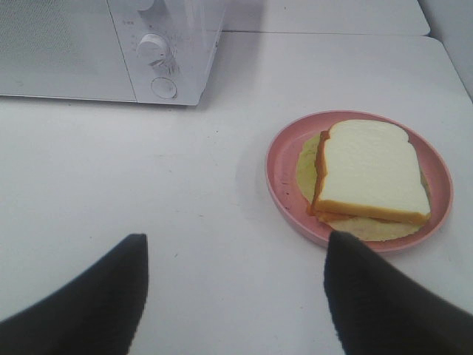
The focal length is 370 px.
With respect to the gripper tips, the lateral displacement of the pink plate at (285, 184) is 3 inches to the right.
Only counting the approach direction, the pink plate at (285, 184) is forward of the fingertip plane by 12 inches.
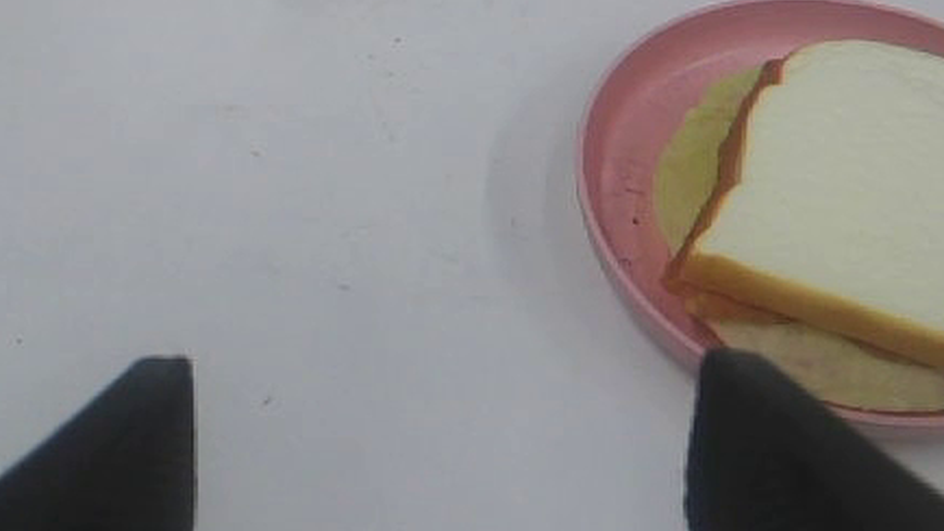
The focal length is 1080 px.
With respect to the gripper tips, the lateral displacement of the sandwich at (879, 201) is 6 inches to the right.
Only counting the approach direction, the pink plate at (625, 136) is forward of the fingertip plane by 13 inches.
